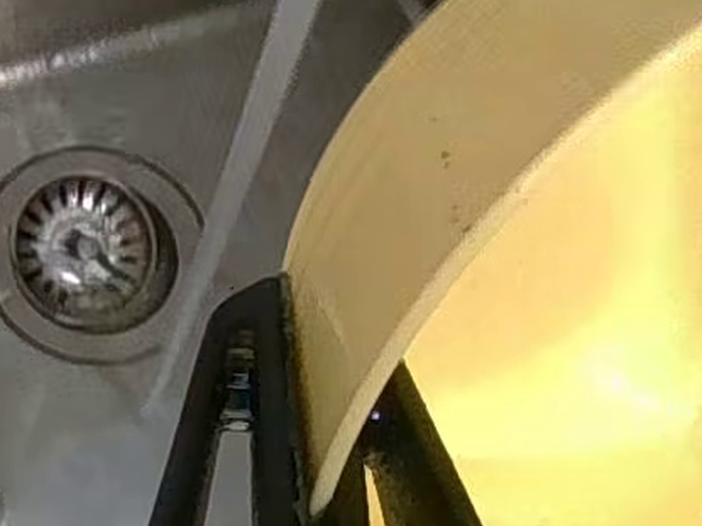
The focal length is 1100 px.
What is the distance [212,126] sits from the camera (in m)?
0.59

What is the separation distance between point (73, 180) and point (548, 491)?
0.42 metres

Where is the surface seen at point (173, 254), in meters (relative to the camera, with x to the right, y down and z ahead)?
(-0.093, -0.004, 0.562)

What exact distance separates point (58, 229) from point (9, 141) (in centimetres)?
5.3

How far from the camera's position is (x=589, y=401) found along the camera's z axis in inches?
7.43

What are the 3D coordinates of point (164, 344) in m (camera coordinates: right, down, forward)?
(-0.094, 0.041, 0.542)

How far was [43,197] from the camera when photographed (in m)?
0.55

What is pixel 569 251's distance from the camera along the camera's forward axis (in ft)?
0.58

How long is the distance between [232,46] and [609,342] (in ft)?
1.50

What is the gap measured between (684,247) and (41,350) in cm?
39.6

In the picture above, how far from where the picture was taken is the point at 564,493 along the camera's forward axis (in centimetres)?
18.7

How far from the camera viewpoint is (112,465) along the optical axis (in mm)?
510

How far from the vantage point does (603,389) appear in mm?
189

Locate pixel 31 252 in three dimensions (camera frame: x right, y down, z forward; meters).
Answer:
(-0.161, -0.005, 0.536)

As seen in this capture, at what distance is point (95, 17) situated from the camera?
22.21 inches

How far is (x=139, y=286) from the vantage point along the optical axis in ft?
1.80
